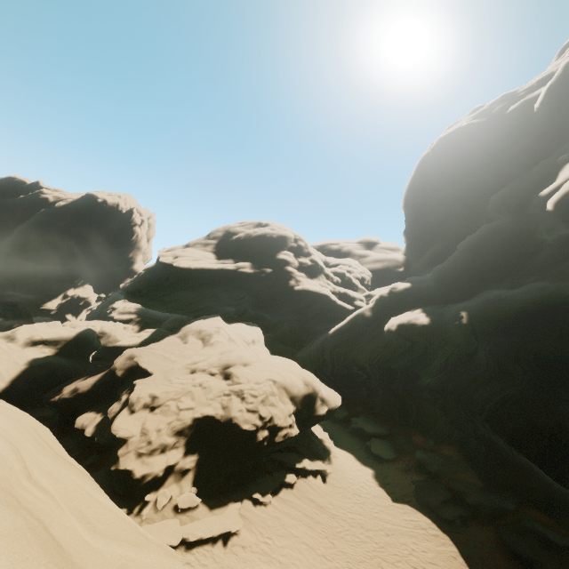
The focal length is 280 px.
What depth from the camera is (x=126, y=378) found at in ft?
68.0

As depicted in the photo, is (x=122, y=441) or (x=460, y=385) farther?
(x=460, y=385)

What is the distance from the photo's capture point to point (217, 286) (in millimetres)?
37188

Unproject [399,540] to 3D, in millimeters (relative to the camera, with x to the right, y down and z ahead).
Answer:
(6412, 14235, 15844)

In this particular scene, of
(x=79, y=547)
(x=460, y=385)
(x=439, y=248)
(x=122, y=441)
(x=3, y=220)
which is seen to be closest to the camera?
(x=79, y=547)

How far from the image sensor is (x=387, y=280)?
68.3m

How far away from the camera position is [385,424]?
104 ft

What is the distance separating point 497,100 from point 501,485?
6458cm

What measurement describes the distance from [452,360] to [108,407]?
27.4 m

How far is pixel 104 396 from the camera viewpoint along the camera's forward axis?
2036cm

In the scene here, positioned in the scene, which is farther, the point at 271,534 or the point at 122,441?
the point at 122,441

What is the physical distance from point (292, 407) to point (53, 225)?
58.1 meters

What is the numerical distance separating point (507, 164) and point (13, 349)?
2669 inches

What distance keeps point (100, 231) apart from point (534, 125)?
75631 millimetres

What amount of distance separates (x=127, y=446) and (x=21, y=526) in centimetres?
1357

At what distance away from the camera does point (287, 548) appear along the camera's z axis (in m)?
13.4

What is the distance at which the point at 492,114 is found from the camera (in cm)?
5003

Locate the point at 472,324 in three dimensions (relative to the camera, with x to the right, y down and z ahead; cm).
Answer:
(1617, 348, 2447)

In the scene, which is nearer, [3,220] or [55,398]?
[55,398]

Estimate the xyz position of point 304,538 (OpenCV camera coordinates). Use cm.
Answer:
(102, 1290, 1446)

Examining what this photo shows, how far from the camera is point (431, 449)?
2439cm

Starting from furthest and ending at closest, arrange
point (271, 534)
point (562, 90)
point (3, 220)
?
1. point (3, 220)
2. point (562, 90)
3. point (271, 534)

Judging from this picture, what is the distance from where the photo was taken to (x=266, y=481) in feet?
56.5
